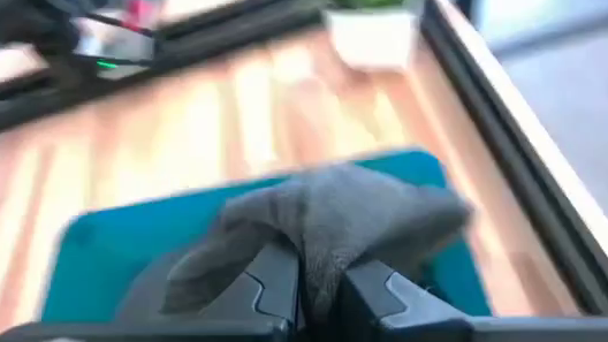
The distance from the camera to the grey hat at (337, 225) is 0.102 meters.
The distance from the camera to pixel (54, 203) is 0.346 meters.
The distance from the camera to pixel (77, 202) is 0.340 meters.
The distance from the camera to pixel (476, 144) is 0.286 meters.
The distance from the camera to pixel (39, 270) is 0.309 meters.
